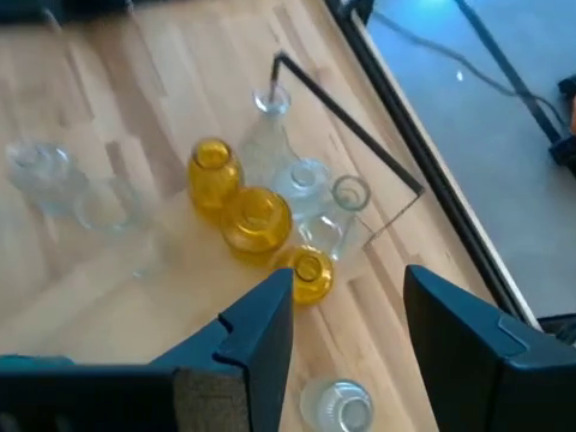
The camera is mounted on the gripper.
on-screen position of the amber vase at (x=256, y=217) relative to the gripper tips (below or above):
above
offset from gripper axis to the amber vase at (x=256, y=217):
left: 3 inches, down: 3 inches
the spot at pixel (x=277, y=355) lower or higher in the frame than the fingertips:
lower
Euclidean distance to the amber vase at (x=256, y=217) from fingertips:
11 inches
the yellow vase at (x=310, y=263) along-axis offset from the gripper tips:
9 inches
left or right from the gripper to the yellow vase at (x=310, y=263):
left
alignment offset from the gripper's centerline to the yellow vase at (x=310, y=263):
left: 1 inch / down: 4 inches
